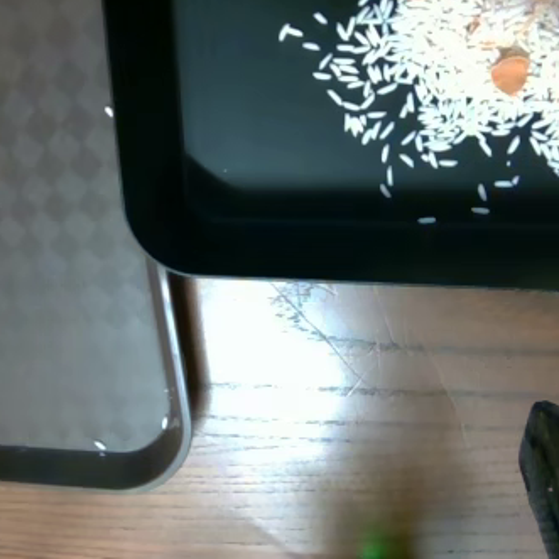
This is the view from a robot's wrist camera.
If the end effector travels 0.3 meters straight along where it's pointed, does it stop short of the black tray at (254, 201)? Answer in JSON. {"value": false}
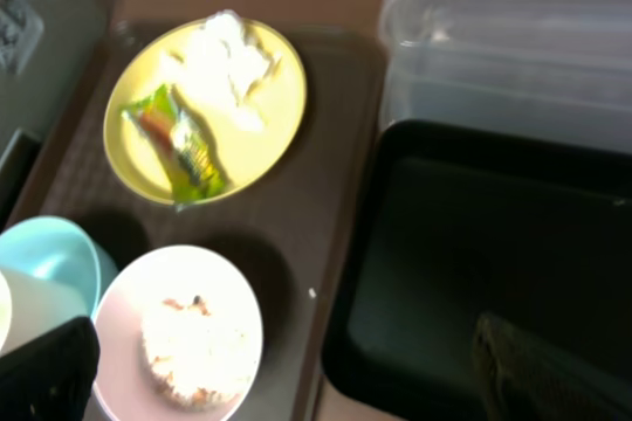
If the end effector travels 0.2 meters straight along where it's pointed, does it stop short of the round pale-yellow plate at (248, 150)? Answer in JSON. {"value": true}
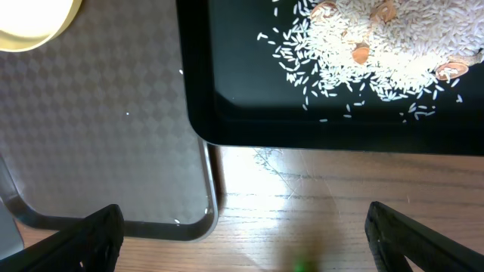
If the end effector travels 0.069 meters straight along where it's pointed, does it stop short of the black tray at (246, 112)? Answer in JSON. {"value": true}
